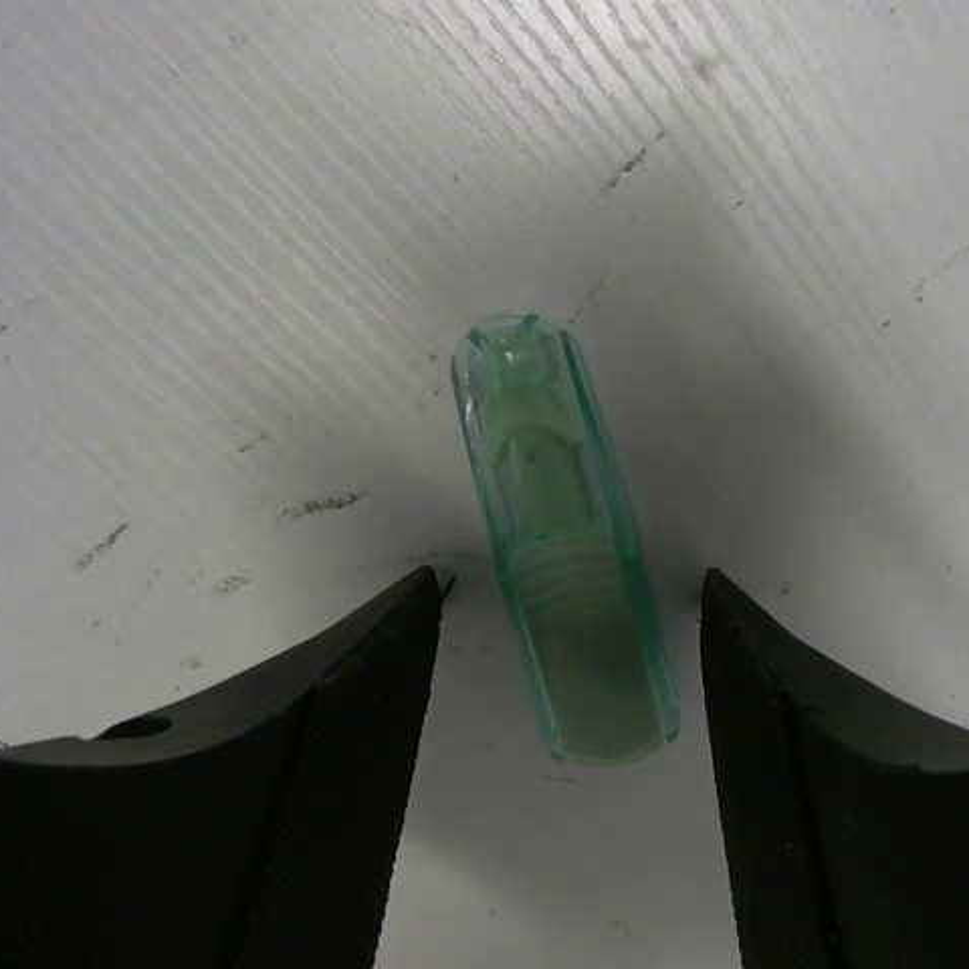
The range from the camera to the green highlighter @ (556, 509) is 14.1cm.
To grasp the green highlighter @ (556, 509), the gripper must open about 2.6cm.
